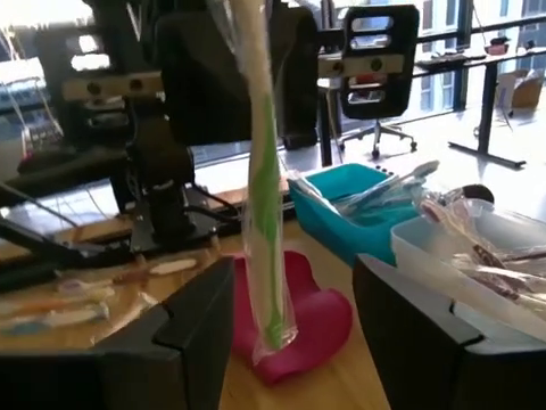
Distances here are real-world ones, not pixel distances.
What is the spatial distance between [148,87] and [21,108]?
353.1 centimetres

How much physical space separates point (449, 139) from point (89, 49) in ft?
11.674

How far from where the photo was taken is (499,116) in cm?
359.6

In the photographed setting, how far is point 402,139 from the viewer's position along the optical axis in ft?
11.479

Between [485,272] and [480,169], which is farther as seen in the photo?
[480,169]

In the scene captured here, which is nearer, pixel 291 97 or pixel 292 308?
pixel 291 97

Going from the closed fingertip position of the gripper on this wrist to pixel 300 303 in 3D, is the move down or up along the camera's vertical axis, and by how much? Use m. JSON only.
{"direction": "down", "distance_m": 0.077}

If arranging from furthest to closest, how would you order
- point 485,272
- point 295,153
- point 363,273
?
point 295,153 → point 485,272 → point 363,273

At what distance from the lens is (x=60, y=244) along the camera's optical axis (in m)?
0.486

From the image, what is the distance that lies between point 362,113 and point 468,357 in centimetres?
17.0

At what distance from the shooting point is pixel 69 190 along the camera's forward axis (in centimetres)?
82.0

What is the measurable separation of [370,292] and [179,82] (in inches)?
4.90

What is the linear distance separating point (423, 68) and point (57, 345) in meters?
2.360

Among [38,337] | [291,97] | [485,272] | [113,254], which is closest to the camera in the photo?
[291,97]

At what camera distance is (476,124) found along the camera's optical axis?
139.57 inches

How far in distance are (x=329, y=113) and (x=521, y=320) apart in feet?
7.478

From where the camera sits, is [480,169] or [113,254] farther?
[480,169]

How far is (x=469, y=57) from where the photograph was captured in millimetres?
2304

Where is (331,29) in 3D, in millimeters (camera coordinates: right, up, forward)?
(31, 92, 193)

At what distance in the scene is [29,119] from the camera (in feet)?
9.938

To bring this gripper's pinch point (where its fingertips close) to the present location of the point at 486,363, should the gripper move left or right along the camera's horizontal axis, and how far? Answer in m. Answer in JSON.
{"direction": "right", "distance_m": 0.023}

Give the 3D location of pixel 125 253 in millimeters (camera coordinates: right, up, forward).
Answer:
(-206, -67, 509)

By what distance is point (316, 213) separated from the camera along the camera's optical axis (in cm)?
48.3

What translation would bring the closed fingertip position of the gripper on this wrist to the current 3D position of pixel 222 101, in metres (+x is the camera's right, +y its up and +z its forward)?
(-0.031, 0.064, 0.054)

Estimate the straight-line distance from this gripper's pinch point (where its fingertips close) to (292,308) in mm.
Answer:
259

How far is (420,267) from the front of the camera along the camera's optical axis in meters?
0.354

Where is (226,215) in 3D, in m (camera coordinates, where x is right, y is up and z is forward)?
(-0.073, -0.017, 0.582)
